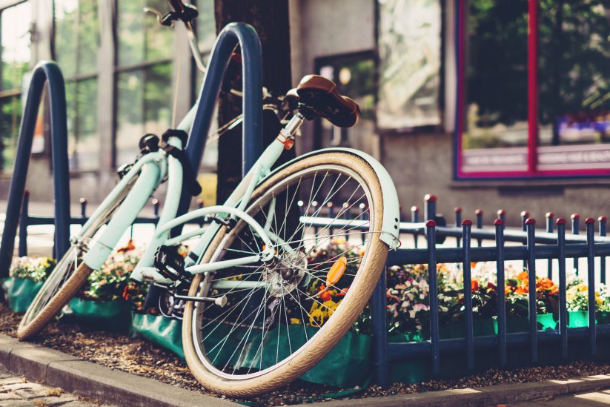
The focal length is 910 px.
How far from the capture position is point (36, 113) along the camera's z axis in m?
6.91

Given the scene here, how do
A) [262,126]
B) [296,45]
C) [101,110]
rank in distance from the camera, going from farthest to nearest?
[101,110]
[296,45]
[262,126]

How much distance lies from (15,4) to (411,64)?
667 inches

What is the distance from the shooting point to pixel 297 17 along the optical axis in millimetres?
18992

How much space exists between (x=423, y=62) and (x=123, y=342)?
453 inches

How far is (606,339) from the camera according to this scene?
16.4 feet

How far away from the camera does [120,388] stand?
422cm

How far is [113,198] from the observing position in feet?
17.5

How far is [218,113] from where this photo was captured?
603 cm

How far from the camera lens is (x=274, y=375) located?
3725 mm

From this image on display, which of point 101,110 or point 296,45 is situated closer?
point 296,45

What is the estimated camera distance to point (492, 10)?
15.1m

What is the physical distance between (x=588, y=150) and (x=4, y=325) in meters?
10.0

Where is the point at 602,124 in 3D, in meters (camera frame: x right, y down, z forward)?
(4.46, -1.18, 13.52)

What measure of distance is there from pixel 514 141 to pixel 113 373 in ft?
37.0

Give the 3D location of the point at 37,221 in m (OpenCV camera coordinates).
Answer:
(-2.29, 0.15, 7.87)

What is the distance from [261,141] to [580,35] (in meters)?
10.3

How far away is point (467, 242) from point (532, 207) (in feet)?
33.6

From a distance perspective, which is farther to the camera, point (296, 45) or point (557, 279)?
point (296, 45)

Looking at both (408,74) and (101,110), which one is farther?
(101,110)

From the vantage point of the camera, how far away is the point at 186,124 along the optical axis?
5287 millimetres

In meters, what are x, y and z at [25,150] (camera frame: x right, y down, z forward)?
(-2.10, -0.40, 6.93)

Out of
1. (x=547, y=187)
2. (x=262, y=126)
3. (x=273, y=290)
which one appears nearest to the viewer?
(x=273, y=290)
